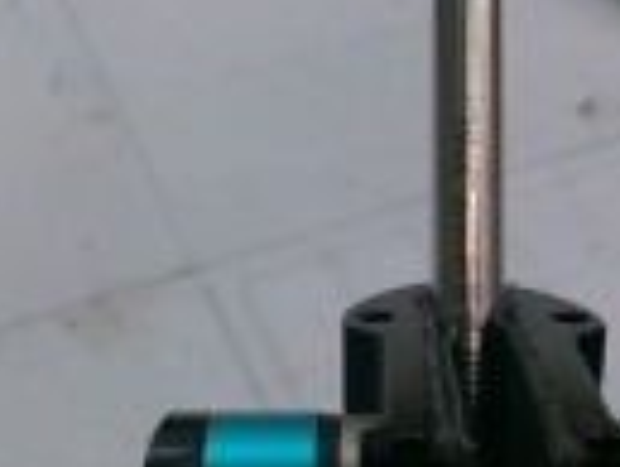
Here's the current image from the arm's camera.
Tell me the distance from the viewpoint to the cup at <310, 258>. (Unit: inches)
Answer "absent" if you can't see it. absent
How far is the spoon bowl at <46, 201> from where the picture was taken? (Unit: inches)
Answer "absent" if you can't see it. absent
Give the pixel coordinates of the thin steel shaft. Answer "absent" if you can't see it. <454, 113>
